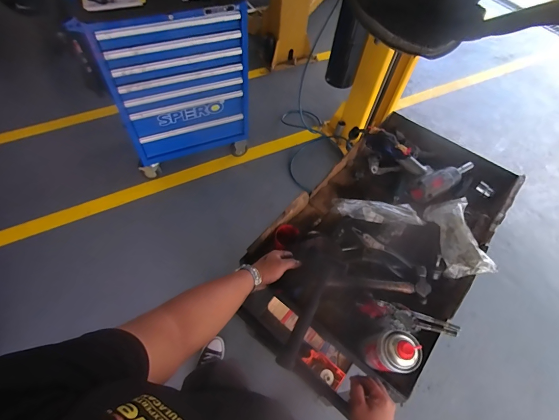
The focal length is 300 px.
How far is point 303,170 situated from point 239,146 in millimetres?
469

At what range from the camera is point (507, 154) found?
7.271ft

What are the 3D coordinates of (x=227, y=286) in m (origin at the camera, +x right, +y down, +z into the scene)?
(-0.102, 0.149, 0.567)

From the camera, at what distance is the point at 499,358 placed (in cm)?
140.1

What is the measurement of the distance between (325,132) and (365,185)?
1.491m

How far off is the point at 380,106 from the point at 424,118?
2.246 ft

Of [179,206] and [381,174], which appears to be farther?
[179,206]

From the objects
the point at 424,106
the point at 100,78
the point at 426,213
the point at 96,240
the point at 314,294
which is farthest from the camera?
the point at 424,106

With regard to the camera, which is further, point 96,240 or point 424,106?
point 424,106

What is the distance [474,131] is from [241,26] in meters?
1.922

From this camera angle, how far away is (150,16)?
117.9 centimetres

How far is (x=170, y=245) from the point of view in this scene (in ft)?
6.593

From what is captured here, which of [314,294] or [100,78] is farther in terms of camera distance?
[100,78]

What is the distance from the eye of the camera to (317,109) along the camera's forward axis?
223.9cm

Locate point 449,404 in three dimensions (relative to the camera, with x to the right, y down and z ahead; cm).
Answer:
(74.1, 84.6, 130.5)

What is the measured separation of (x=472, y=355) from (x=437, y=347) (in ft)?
0.534

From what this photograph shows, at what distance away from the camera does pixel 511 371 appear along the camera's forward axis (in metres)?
1.380

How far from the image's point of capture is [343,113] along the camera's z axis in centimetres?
207.5

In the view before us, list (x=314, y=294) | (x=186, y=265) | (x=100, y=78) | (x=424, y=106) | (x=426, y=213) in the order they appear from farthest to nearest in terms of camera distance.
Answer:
(x=424, y=106) → (x=186, y=265) → (x=100, y=78) → (x=426, y=213) → (x=314, y=294)

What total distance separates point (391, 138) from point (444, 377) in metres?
1.142

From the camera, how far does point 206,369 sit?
71.7 centimetres

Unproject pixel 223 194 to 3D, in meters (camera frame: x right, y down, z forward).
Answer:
(-0.393, -0.109, 2.047)

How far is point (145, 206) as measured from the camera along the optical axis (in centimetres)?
190.2
